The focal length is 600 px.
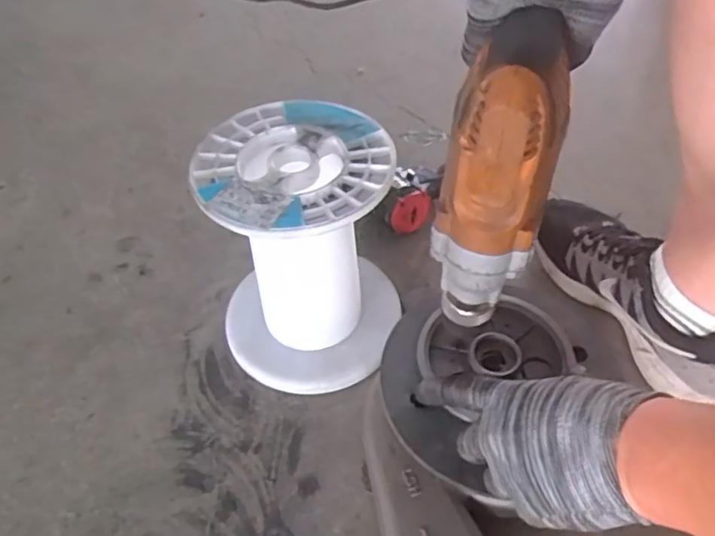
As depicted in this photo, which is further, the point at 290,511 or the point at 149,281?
the point at 149,281

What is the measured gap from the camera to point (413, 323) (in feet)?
1.738

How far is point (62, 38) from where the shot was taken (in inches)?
42.94

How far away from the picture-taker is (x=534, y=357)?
499 millimetres

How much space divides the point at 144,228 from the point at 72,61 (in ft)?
1.613

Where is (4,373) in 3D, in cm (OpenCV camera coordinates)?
(-38.1, 11.4, 64.5)

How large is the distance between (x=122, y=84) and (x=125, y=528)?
0.743 m

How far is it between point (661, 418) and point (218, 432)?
41.3 cm

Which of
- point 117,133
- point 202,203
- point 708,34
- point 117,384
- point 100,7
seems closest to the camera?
point 708,34

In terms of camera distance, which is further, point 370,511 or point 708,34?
point 370,511

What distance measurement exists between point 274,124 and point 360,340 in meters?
0.240

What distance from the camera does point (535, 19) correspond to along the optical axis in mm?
332

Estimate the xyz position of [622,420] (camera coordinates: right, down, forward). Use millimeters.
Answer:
(147, 85, 333)

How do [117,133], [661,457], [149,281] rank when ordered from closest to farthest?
1. [661,457]
2. [149,281]
3. [117,133]

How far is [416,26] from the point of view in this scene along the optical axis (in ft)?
3.380

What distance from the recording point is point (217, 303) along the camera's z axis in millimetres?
697

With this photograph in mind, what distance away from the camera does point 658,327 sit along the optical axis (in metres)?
0.556

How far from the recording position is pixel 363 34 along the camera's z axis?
3.358ft

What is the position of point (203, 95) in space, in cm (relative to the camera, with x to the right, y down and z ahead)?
(-25.1, -28.2, 97.4)

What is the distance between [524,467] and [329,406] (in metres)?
0.265

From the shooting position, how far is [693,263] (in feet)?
1.669

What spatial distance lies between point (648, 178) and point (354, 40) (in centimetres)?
52.7

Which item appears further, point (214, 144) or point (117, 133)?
point (117, 133)
